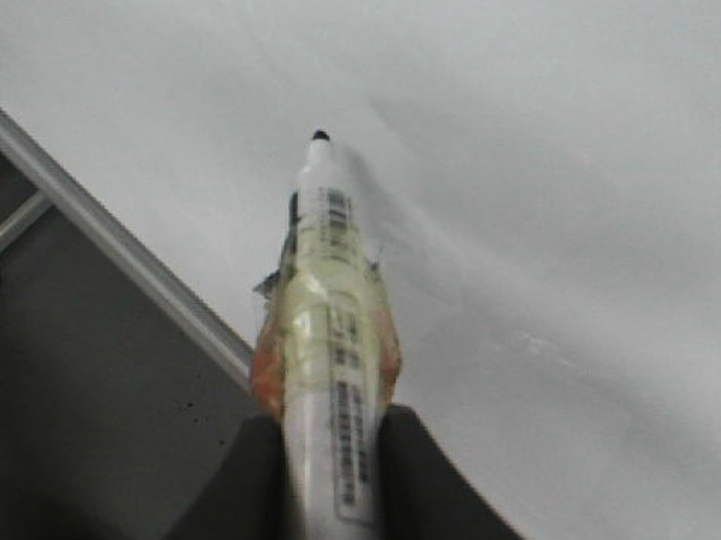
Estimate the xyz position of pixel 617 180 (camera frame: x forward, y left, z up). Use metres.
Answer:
(0.162, -0.055, 0.019)

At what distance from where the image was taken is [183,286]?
296 millimetres

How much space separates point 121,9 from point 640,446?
20.2 centimetres

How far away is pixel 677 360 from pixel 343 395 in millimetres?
98

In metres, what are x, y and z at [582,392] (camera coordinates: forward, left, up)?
(0.194, -0.057, -0.032)

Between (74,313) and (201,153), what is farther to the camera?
(74,313)

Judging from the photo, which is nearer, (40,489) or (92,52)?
(92,52)

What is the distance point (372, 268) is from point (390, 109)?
0.200 feet

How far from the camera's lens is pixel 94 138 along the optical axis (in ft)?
0.934

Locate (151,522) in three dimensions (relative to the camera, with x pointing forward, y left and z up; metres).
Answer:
(1.069, 0.302, -0.365)

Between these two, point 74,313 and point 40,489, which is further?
point 74,313

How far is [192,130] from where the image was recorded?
24.4 cm

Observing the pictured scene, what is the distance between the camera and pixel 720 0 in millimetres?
135

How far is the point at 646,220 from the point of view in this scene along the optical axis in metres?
0.162

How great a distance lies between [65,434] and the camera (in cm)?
111.6

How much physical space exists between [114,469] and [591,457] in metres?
1.021

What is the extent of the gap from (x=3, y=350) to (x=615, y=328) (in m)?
1.170

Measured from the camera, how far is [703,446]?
0.588ft

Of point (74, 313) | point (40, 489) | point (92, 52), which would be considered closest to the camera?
point (92, 52)

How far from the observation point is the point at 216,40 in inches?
8.59

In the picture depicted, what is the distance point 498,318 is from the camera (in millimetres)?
201

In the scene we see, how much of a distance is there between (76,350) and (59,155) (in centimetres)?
92.3

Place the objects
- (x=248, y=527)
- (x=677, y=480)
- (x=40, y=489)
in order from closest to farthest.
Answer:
1. (x=248, y=527)
2. (x=677, y=480)
3. (x=40, y=489)
